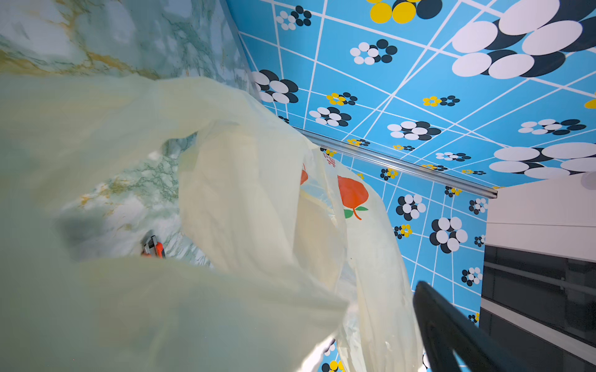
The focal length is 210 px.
**Question:** Along the viewing direction, how far away is the spot at pixel (325, 138)? Use a full sentence.
**Answer:** The camera sees the spot at pixel (325, 138) at a depth of 32.7 inches.

**Question:** Please report the distance between the lens and the spot at pixel (137, 177). Use a full sentence.
**Answer:** The depth of the spot at pixel (137, 177) is 10.4 inches.

**Question:** Quick one: depth of the utility knife located at (154, 248)? Use a full sentence.
**Answer:** In this image, the depth of the utility knife located at (154, 248) is roughly 12.5 inches.

**Question:** Find the distance between the spot at pixel (444, 279) and the camera. Use a full sentence.
**Answer:** In this image, the depth of the spot at pixel (444, 279) is roughly 30.5 inches.

**Question:** For the spot at pixel (424, 134) and the spot at pixel (469, 226), whose distance to the camera is larger? Use a full sentence.
**Answer:** In this photo, of the spot at pixel (424, 134) and the spot at pixel (469, 226), the more distant one is the spot at pixel (469, 226).

**Question:** depth from camera for the spot at pixel (284, 94)
Use a full sentence.
**Answer:** From the viewpoint of this photo, the spot at pixel (284, 94) is 24.6 inches away.

**Question:** Range to the spot at pixel (386, 117)? Use a full sentence.
**Answer:** The depth of the spot at pixel (386, 117) is 23.2 inches.

